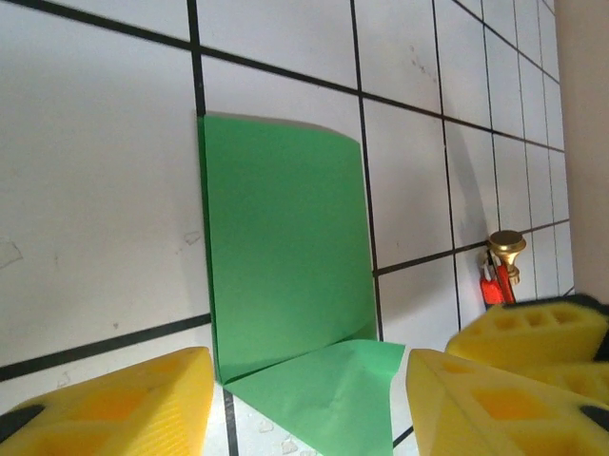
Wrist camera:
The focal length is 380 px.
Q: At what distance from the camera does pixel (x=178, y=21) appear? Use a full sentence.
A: The image puts pixel (x=178, y=21) at a depth of 0.135 m.
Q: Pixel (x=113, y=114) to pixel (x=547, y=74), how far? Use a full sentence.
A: Pixel (x=113, y=114) and pixel (x=547, y=74) sit about 0.579 m from each other.
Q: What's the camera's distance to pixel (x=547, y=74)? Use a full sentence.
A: The camera is separated from pixel (x=547, y=74) by 0.506 m.
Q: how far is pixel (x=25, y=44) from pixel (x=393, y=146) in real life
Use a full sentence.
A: The direct distance between pixel (x=393, y=146) and pixel (x=25, y=44) works out to 0.183 m.
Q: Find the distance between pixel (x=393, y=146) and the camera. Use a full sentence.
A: Along the camera's viewing axis, pixel (x=393, y=146) is 0.229 m out.
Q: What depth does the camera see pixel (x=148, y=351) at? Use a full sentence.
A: Looking through the camera, pixel (x=148, y=351) is about 0.122 m away.
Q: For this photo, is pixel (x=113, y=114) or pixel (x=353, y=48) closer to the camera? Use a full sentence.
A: Weighing pixel (x=113, y=114) against pixel (x=353, y=48) for camera distance, the nearer is pixel (x=113, y=114).
